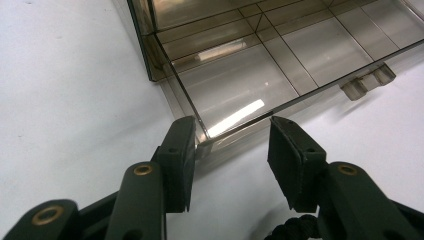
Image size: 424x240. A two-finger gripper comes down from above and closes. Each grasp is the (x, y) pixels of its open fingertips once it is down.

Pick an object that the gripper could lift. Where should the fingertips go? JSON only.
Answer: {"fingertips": [[226, 113], [248, 152]]}

